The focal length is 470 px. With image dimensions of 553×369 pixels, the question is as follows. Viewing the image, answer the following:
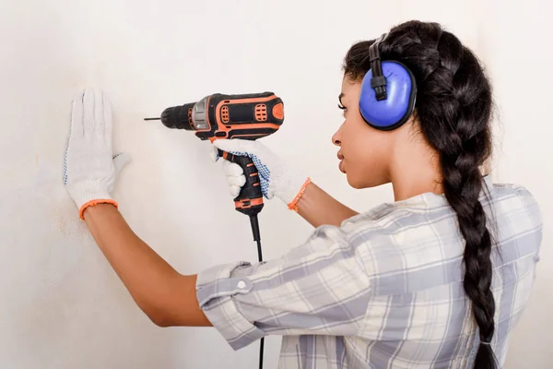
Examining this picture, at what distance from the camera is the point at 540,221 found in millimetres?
863

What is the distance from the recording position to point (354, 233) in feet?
2.41

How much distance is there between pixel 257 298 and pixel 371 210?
0.27 meters

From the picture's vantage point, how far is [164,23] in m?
1.14

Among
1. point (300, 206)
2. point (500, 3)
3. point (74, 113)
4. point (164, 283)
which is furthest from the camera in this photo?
point (500, 3)

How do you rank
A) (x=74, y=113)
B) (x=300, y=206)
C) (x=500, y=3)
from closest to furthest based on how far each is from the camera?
1. (x=74, y=113)
2. (x=300, y=206)
3. (x=500, y=3)

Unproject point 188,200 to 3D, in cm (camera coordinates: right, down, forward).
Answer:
(-23, 4, 122)

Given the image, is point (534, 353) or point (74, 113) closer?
point (74, 113)

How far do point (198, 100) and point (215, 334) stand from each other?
64 cm

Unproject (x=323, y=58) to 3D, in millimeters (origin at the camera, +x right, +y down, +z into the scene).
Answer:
(151, -408, 1528)

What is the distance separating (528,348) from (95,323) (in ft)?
4.61

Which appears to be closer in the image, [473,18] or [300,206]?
[300,206]

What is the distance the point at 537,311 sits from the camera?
156 cm

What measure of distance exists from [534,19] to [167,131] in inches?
46.3

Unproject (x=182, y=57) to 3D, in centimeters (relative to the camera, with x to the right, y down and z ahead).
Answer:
(-24, -32, 119)

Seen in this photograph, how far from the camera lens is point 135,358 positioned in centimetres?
111

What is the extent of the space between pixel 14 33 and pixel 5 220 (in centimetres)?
34

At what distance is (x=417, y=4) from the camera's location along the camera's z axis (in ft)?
5.61

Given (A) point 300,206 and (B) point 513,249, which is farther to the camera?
(A) point 300,206

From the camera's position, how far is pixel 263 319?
75cm

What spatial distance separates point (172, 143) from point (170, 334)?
48 cm

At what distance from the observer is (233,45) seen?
1.31m

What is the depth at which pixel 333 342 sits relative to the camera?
89cm
